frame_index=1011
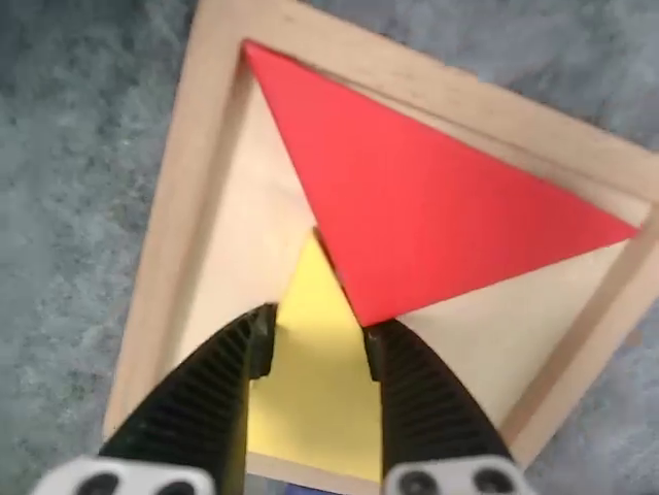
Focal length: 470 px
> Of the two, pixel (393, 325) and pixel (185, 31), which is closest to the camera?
Pixel (185, 31)
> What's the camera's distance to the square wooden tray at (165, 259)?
4.4 inches
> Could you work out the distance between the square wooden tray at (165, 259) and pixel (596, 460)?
5.9 inches
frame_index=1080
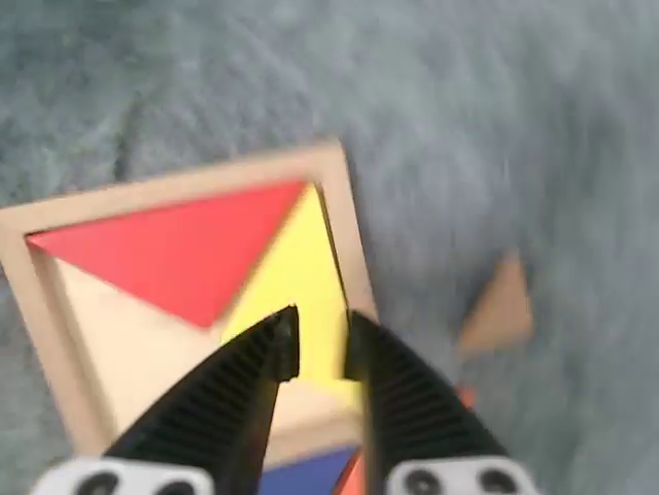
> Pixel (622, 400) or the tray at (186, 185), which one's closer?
The tray at (186, 185)
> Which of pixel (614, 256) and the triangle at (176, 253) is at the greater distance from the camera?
Pixel (614, 256)
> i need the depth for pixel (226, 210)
6.5 inches
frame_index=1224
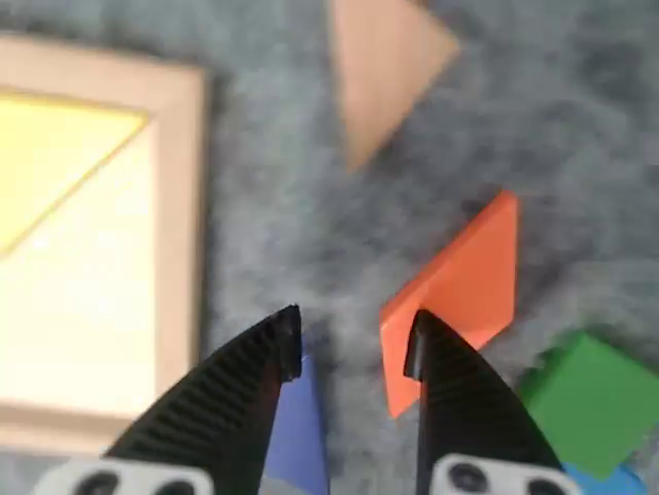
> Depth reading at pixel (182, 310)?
4.8 inches
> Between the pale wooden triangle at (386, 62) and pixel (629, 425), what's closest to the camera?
The pale wooden triangle at (386, 62)
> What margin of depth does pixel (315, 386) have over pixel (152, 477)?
2.5 inches
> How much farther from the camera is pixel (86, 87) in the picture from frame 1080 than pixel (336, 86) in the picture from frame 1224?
2.3 inches
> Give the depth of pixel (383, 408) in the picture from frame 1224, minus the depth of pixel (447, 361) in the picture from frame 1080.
-2.0 inches
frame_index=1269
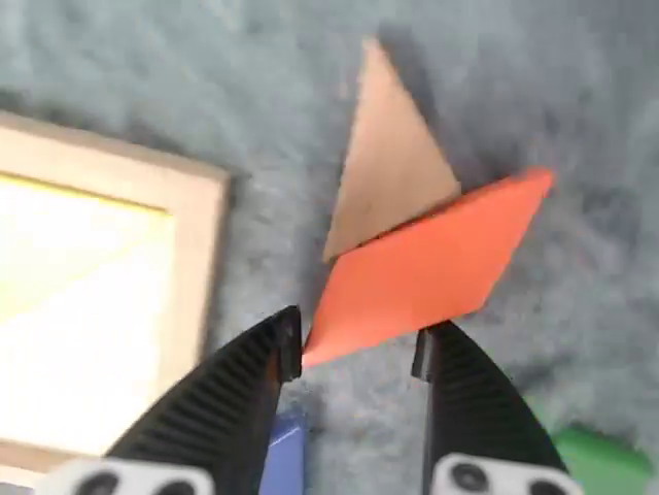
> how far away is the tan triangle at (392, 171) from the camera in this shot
3.8 inches
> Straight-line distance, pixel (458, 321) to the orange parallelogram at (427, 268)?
1.2 inches
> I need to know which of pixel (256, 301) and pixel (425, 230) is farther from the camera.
Pixel (256, 301)
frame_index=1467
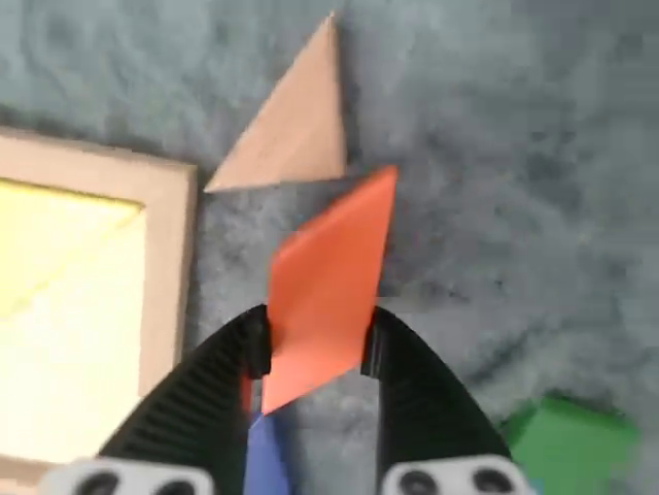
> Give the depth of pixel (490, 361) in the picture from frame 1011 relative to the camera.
5.2 inches
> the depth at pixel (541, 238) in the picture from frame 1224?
4.5 inches
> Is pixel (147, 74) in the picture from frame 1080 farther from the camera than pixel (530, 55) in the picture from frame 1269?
Yes
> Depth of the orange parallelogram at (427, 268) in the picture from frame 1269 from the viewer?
4.0 inches
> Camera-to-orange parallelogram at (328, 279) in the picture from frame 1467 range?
4.2 inches
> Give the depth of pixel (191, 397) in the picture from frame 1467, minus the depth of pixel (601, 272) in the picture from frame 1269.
-0.9 inches
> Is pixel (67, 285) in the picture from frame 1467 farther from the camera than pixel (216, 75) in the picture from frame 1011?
Yes
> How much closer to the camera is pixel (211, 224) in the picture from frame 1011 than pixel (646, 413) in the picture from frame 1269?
0.8 inches
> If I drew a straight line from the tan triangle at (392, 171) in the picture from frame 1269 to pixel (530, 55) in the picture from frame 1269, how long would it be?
1.3 inches
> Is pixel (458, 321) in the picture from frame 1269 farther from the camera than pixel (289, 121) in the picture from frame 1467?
Yes
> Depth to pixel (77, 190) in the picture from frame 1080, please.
6.5 inches
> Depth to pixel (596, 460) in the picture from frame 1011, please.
6.0 inches
